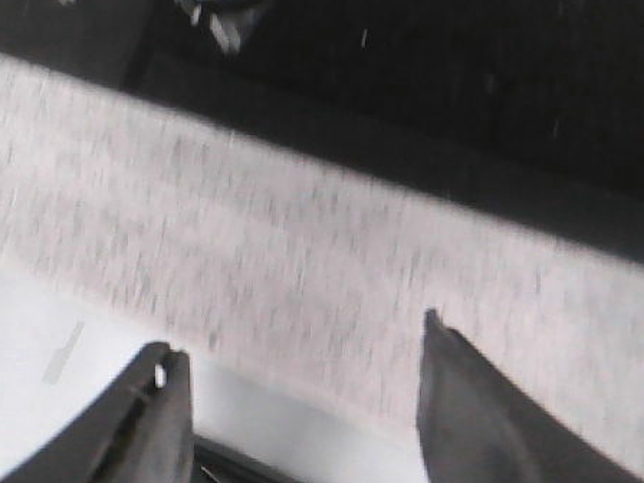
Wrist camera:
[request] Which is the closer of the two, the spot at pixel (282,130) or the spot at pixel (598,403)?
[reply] the spot at pixel (598,403)
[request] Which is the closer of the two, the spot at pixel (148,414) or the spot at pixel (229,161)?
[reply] the spot at pixel (148,414)
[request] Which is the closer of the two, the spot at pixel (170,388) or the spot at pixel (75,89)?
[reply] the spot at pixel (170,388)
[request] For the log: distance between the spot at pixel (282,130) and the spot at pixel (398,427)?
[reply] 12.1 cm
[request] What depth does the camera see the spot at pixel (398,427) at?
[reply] 25.2 cm
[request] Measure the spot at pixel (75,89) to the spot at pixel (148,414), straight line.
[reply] 24.9 cm
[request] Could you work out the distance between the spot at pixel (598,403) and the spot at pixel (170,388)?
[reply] 18.9 cm
